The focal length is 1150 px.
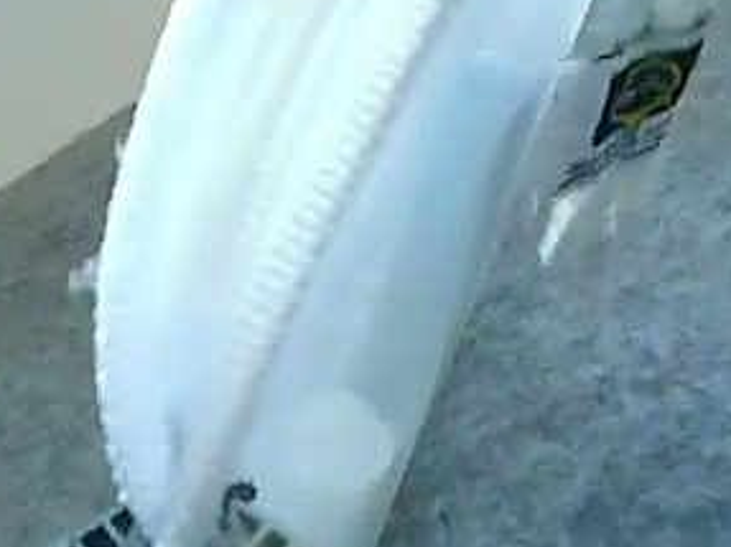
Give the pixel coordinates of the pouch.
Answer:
[416,115]

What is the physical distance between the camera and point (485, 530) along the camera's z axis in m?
0.259

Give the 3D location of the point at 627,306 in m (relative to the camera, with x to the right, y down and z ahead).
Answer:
(0.062, 0.008, 0.289)

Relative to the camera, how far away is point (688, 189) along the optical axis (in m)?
0.308

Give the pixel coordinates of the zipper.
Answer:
[327,166]

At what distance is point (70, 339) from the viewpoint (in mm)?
367

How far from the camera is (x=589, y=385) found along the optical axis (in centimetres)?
27.6

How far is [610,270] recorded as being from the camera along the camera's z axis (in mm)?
299

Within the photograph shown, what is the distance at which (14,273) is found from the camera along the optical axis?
0.410 meters

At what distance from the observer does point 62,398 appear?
348 mm

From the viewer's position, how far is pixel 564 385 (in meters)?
0.278

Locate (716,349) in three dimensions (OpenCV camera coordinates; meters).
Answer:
(0.078, 0.017, 0.270)
